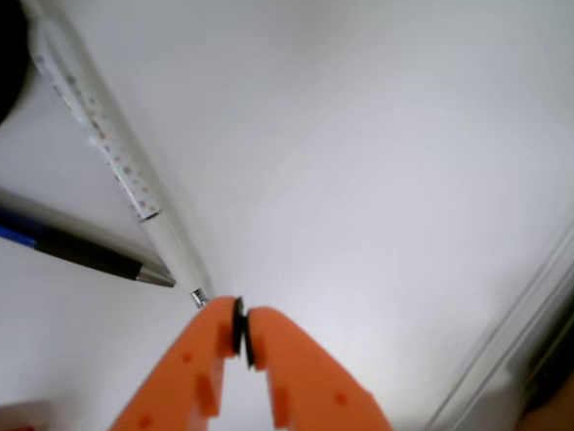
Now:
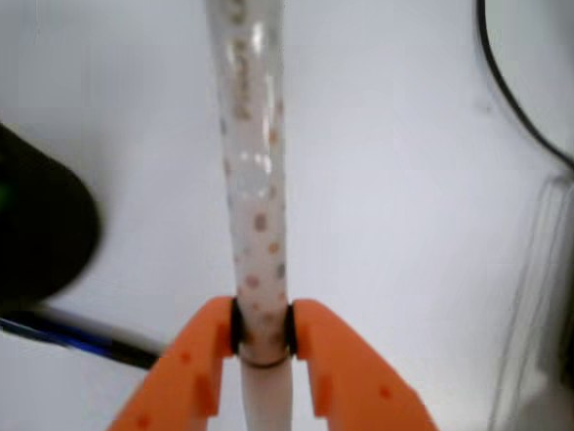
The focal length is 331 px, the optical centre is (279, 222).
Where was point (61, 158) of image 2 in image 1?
out of view
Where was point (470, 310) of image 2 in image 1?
[468, 298]
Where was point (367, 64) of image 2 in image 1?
out of view
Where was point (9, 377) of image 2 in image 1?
out of view
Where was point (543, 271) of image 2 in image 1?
[554, 276]
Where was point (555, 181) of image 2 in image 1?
out of view
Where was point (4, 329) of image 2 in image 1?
out of view
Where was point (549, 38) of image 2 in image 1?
out of view
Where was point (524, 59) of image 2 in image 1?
out of view
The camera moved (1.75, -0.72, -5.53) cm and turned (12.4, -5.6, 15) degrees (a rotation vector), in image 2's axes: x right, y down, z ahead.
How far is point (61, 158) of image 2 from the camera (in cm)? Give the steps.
Same point in image 1: out of view, so can't triangulate
Estimated depth ~ 19.1 cm
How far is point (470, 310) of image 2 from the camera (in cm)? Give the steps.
Same point in image 1: (468, 298)
Lens distortion: small
Without the rotation = (468, 298) rotated by (-12.4, 5.6, -15) degrees = (553, 321)
Parallax in x = 553 - 470 = 83 px
Pixels from centre = 553 - 279 = 274 px
Depth = (focal length * move right - pixels from centre * move ahead) / parallax = (331 * 1.75 - 274 * (-5.53)) / 83 = (579.25 - (-1515.22)) / 83 = 2094.47 / 83 = 25.2 cm
